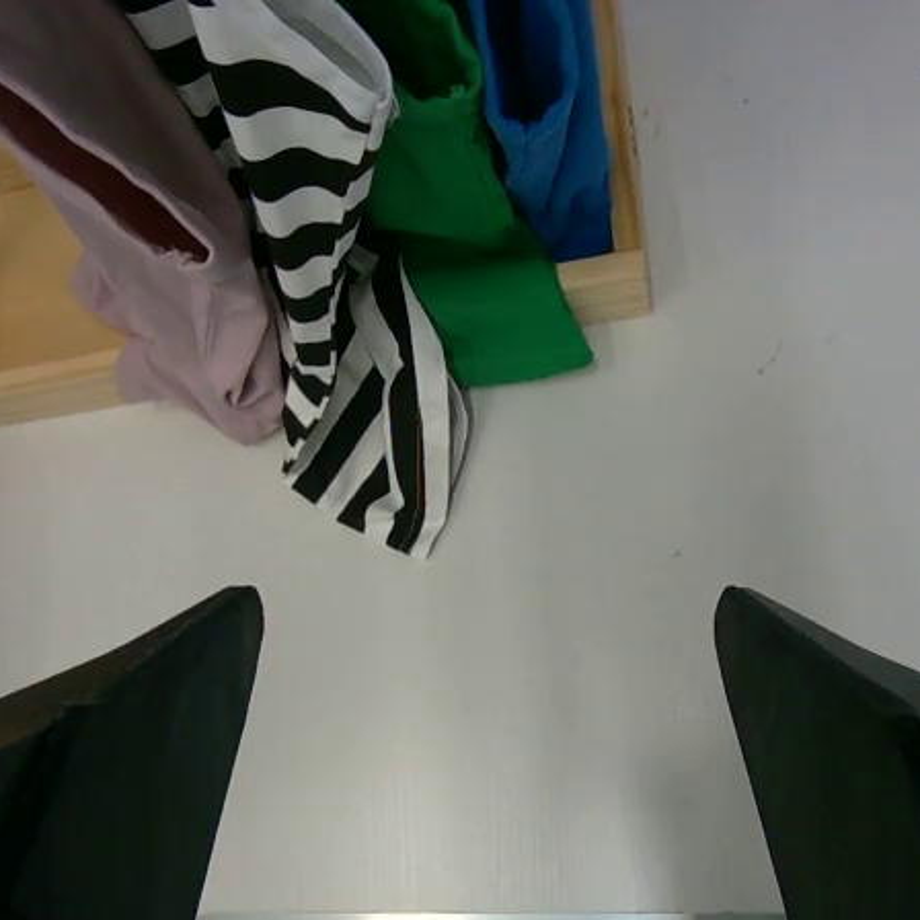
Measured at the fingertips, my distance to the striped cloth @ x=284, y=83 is 22.3 cm.
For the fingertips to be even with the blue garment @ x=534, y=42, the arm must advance 24.0 cm.
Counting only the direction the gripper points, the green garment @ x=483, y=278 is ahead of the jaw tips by 32.7 cm.
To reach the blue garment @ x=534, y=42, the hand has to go right.
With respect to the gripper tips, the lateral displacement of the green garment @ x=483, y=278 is 0.4 cm left.
